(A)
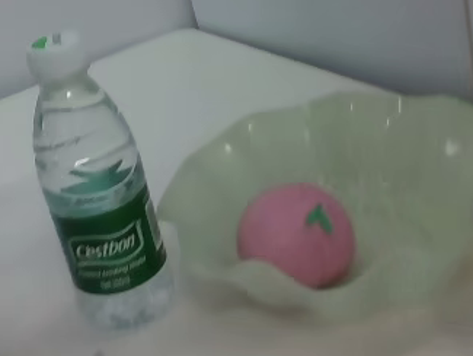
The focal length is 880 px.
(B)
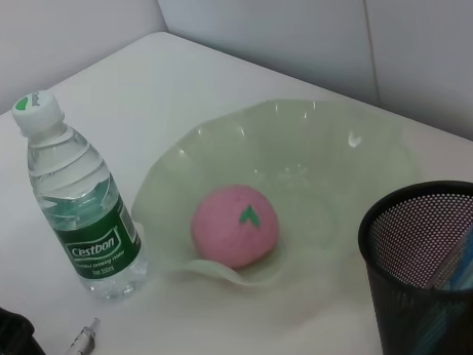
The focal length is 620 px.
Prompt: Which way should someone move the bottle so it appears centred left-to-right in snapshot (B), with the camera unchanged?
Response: Right

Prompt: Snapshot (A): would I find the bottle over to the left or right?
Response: Left

